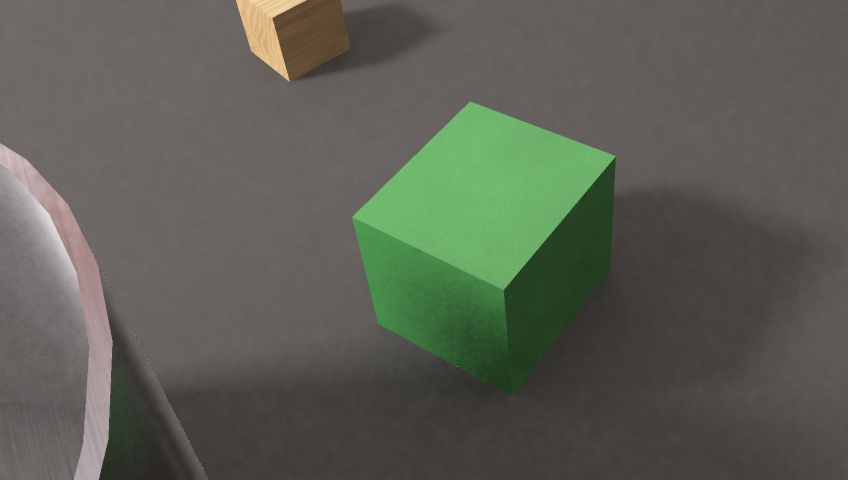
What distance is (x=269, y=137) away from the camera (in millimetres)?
294

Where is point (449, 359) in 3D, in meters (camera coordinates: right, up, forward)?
(0.006, -0.029, 0.226)

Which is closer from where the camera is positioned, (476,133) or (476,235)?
(476,235)

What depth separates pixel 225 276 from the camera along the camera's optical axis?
255 mm

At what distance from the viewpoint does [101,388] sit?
0.12m

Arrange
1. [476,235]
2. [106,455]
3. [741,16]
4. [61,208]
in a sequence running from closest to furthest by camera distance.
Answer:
1. [106,455]
2. [61,208]
3. [476,235]
4. [741,16]

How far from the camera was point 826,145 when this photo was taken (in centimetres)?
26.3

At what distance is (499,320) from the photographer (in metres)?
0.20

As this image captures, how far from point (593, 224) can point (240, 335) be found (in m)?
0.09

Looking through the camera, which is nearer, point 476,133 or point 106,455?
point 106,455

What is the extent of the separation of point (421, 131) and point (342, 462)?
11.5cm

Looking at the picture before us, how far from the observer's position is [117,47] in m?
0.34

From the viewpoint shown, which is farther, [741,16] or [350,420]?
[741,16]

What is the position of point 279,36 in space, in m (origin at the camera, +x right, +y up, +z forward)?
(-0.047, 0.066, 0.300)

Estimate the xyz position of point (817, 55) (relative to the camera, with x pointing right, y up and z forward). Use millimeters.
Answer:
(123, 58, 291)

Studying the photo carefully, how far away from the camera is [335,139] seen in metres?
0.29

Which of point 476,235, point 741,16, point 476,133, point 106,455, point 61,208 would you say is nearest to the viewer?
point 106,455

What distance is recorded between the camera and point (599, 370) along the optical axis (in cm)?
22.1

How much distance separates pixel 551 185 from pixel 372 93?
0.11 metres

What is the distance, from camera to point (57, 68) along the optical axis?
33.4 centimetres

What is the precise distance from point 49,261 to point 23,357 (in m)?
0.06

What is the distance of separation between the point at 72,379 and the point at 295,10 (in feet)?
0.47

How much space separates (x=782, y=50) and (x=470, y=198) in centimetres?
14.3
